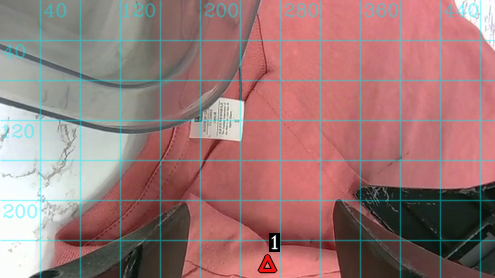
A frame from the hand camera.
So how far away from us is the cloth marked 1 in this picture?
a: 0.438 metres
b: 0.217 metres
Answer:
b
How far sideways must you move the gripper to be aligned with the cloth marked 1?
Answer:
right by 0.004 metres
